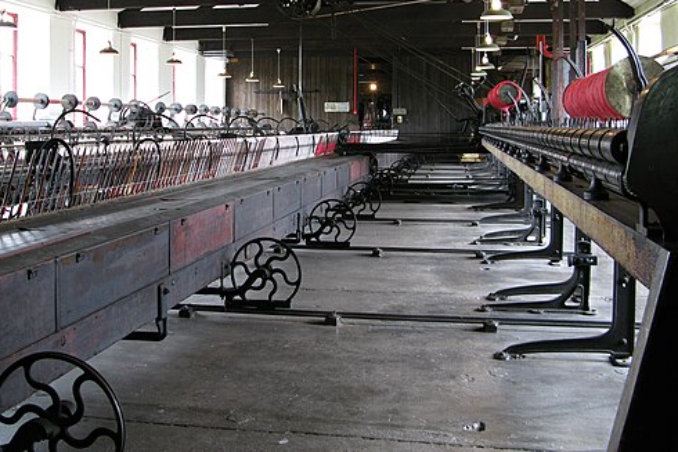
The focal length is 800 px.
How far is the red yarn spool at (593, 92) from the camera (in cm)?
416.0
